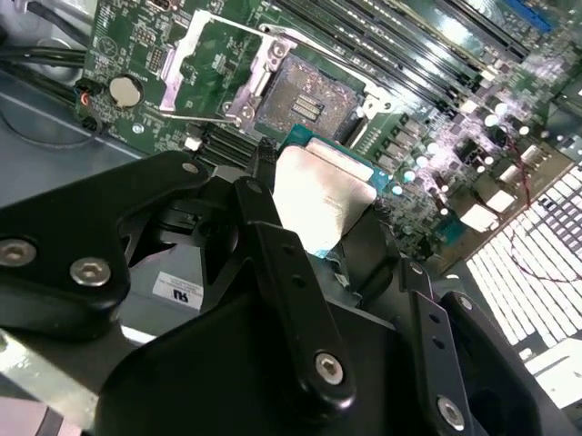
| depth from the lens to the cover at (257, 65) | 230 millimetres. |
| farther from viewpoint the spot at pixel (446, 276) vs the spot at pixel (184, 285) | The spot at pixel (446, 276). |
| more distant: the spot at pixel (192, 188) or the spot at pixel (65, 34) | The spot at pixel (65, 34). |
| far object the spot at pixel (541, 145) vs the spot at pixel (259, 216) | The spot at pixel (541, 145). |
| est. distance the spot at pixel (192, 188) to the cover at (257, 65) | 159 millimetres. |
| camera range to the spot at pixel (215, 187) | 110 millimetres. |
